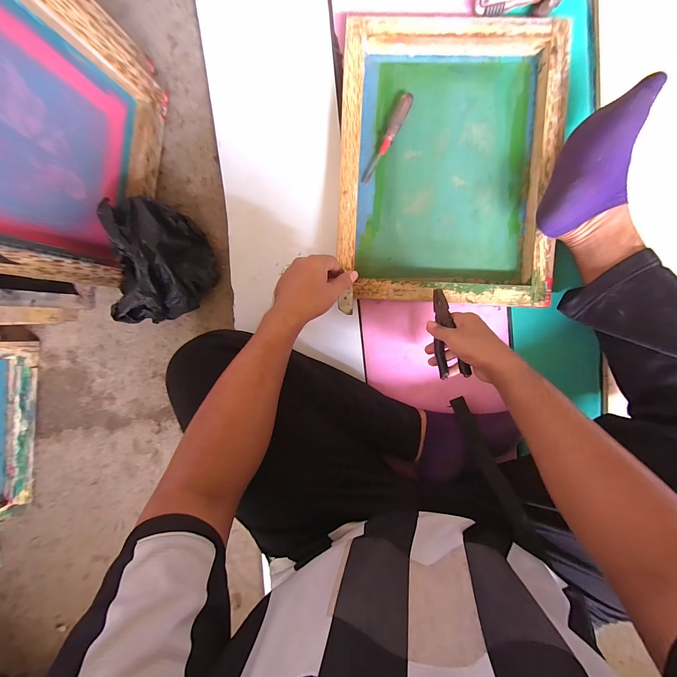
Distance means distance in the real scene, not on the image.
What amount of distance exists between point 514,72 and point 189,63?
57.8 centimetres

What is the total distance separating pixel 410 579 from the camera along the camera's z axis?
309mm

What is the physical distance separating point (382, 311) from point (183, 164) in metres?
0.469

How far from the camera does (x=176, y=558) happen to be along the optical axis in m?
0.253

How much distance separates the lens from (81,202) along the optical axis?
0.476 m

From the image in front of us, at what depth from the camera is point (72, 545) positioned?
616 millimetres

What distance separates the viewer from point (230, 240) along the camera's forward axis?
56.9 cm

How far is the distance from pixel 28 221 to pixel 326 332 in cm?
45.5

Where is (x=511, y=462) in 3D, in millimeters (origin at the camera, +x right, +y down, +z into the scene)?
(263, 189, 460)

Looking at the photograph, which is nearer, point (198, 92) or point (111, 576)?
point (111, 576)

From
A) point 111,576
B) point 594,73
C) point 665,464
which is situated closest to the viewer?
point 111,576

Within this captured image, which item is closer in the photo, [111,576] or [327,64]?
[111,576]

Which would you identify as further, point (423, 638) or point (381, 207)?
point (381, 207)

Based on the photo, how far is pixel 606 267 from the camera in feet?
1.513

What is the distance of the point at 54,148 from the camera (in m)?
0.429

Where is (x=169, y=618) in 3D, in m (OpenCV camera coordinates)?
(-0.123, 0.203, 0.220)

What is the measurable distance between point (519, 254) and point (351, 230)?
12.16 inches

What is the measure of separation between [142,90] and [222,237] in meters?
0.256

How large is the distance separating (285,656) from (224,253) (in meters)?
0.571

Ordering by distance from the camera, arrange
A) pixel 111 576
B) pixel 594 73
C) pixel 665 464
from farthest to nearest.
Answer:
pixel 594 73, pixel 665 464, pixel 111 576

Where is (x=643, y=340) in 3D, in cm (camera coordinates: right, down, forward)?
(42.0, 0.3, 41.7)

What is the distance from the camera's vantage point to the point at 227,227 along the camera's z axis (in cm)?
58.8

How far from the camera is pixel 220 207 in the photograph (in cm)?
58.7
